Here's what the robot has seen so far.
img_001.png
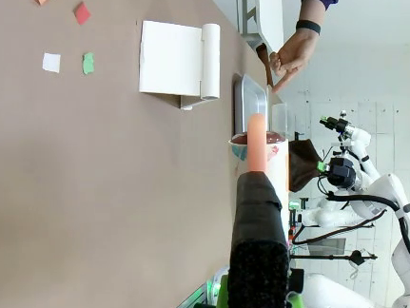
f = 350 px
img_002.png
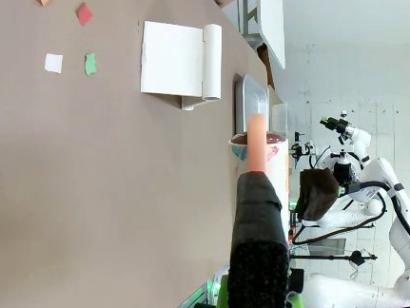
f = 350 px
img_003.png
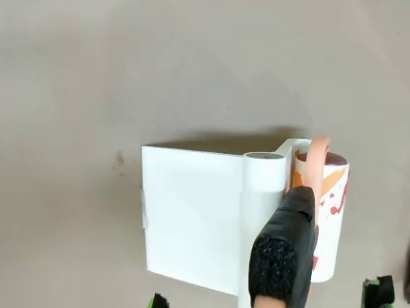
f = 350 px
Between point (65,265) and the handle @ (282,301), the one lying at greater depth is point (65,265).
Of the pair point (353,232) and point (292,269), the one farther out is point (353,232).
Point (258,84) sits 27.5 cm from the camera.
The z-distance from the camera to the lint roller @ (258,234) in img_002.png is 10.4 cm.
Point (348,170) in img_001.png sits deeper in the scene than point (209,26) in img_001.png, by 53.5 cm.
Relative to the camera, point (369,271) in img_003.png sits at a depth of 35.8 cm.
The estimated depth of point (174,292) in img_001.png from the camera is 53.0 cm.
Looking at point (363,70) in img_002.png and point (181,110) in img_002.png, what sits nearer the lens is point (181,110) in img_002.png.
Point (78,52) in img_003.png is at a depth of 22.8 cm.
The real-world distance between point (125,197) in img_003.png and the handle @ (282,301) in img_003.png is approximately 15.9 cm.
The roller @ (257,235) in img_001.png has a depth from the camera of 9.8 cm.
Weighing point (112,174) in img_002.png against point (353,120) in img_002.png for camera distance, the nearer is point (112,174) in img_002.png.
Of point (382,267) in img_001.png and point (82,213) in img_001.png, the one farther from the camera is point (382,267) in img_001.png.
